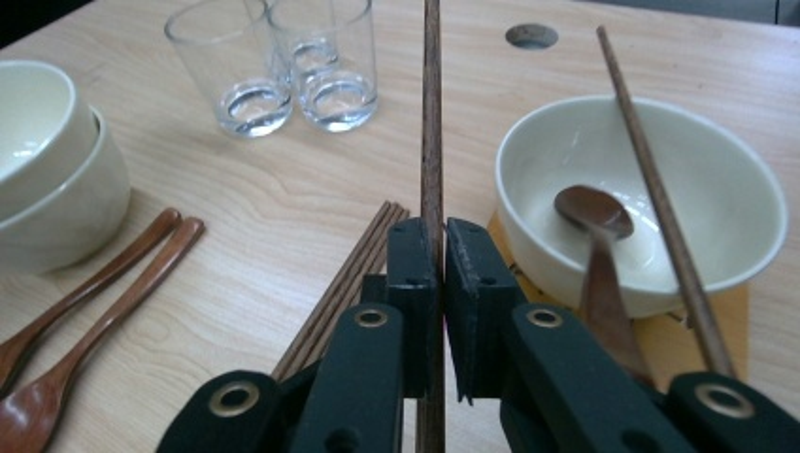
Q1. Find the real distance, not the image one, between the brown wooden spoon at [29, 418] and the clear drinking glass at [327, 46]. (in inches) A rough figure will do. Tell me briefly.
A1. Best guess: 10 in.

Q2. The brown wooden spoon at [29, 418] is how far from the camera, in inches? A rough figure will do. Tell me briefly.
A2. Maybe 8 in.

